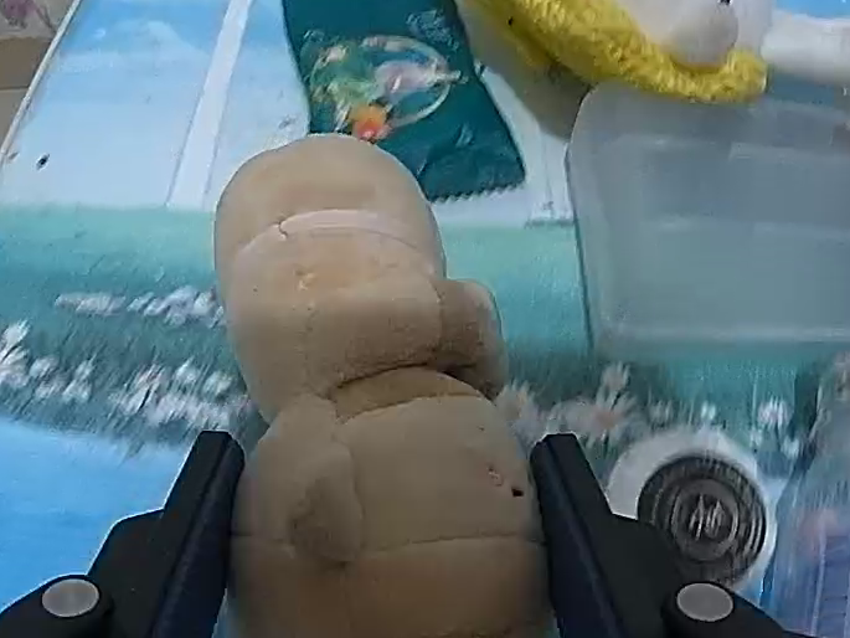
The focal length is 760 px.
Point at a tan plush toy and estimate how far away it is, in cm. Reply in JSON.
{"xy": [366, 421], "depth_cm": 9.9}
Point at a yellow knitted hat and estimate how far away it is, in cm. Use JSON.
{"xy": [585, 19], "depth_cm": 14.9}
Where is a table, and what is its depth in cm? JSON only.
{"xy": [81, 297], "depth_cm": 16.7}
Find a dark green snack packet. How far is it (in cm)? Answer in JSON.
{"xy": [400, 86], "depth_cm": 19.4}
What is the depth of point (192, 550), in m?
0.086
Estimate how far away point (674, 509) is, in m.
0.134
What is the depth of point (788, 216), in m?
0.146
